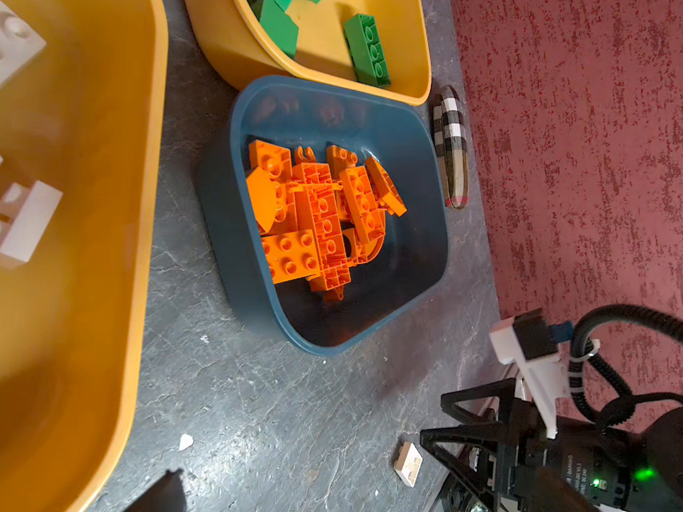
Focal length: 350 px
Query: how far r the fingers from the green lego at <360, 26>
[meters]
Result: 0.387 meters
